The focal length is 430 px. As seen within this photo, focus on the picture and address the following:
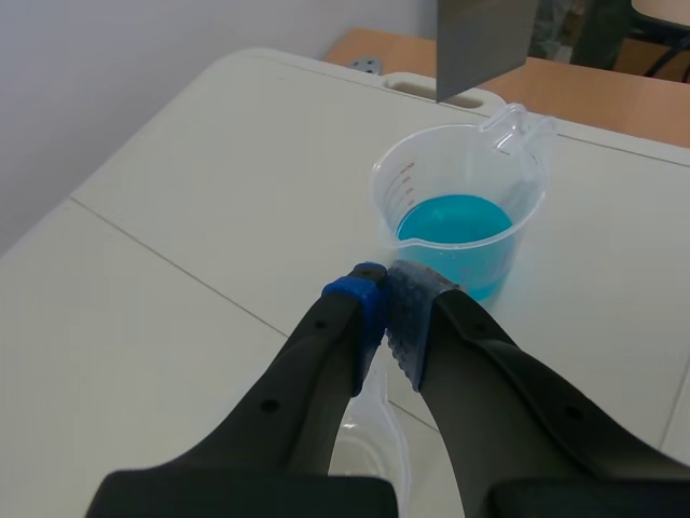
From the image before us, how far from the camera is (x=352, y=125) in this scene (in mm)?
407

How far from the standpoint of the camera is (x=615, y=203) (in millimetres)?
302

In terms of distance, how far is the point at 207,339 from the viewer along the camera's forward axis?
1.025ft

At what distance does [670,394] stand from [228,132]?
0.425 m

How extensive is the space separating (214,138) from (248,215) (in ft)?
0.405

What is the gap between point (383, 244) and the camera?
1.069ft

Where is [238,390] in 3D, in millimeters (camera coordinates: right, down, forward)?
(-75, 83, 286)

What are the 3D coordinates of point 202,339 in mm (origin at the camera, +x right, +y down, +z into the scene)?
(-109, 53, 313)

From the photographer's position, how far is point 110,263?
1.228 ft

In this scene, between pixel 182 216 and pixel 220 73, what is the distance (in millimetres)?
220

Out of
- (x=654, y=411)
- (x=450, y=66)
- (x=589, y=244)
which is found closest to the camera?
(x=450, y=66)

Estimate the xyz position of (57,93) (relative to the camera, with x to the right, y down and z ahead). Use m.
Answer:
(-0.359, -0.214, 0.516)

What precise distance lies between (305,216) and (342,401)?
279 mm

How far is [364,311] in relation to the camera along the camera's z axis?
98mm

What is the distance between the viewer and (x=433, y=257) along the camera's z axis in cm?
23.8

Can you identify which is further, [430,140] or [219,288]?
[219,288]

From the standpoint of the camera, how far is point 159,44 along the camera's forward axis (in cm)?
59.4

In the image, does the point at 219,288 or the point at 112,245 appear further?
the point at 112,245

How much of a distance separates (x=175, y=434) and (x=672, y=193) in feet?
1.249

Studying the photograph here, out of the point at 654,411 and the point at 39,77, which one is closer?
the point at 654,411

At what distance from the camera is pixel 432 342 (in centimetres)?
9.5

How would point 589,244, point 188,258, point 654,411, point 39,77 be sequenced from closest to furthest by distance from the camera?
point 654,411 < point 589,244 < point 188,258 < point 39,77

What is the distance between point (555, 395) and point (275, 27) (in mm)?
842
